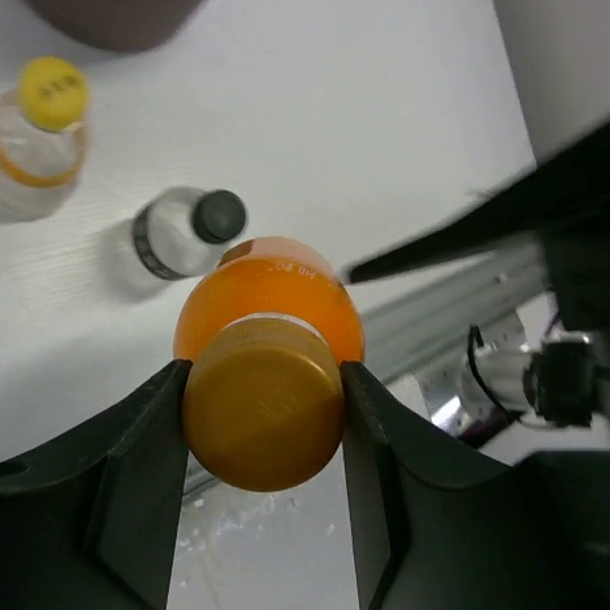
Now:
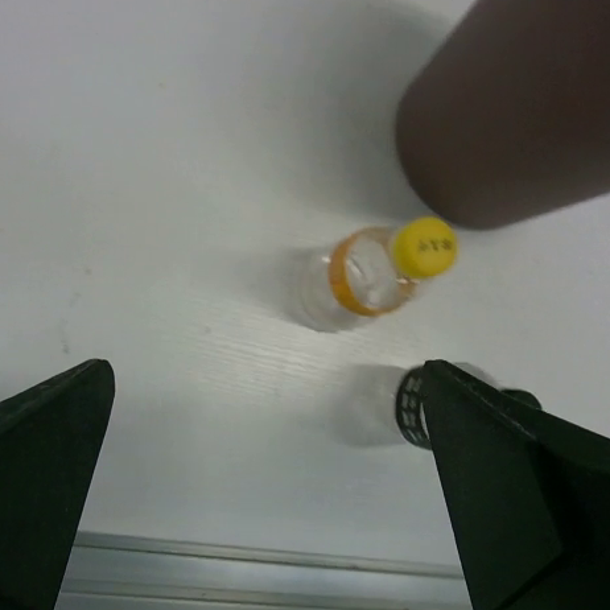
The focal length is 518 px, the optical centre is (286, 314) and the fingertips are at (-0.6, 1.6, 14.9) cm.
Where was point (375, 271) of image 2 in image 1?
[28, 137]
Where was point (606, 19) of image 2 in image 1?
out of view
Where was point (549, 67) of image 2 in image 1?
out of view
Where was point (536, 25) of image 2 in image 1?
out of view
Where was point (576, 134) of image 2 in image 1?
out of view
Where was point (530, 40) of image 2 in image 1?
out of view
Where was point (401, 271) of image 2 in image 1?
[45, 127]
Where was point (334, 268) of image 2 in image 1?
out of view
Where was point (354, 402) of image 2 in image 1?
[109, 269]
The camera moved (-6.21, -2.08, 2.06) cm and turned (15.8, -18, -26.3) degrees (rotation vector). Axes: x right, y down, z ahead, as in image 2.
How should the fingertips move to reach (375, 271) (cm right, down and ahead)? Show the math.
Match in image 1: (28, 137)
Lens distortion: small
Without the rotation = (28, 137) rotated by (-15.8, 18, 26.3) degrees = (273, 243)
Shift in x = 273 - 375 = -102 px
Pixels from centre = 273 - 286 = -13 px
Depth = (focal length * move right - pixels from centre * move ahead) / shift = (518 * (-6.21) - (-13) * 2.06) / (-102) = (-3216.78 - (-26.78)) / (-102) = -3190 / (-102) = 31.3 cm
Right of the camera = (x - centre x) * depth / focal length = (375 - 286) * 31.3 / 518 = 5.4 cm
Down from the camera = (y - centre y) * depth / focal length = (271 - 314) * 31.3 / 518 = -2.6 cm
Offset = (right, down, depth) - fingertips = (5.4, -2.6, 31.3) - (-0.6, 1.6, 14.9) = (6.0, -4.2, 16.4) cm
Is that point where the fingertips would close? no
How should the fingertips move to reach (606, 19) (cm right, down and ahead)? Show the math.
Match in image 1: out of view, so can't triangulate
Estimated depth ≈ 23.7 cm
Right of the camera ≈ 14.9 cm
Down from the camera ≈ -13.7 cm
Offset = (right, down, depth) - fingertips = (14.9, -13.7, 23.7) - (-0.6, 1.6, 14.9) = (15.5, -15.3, 8.8) cm
Is that point where the fingertips would close? no
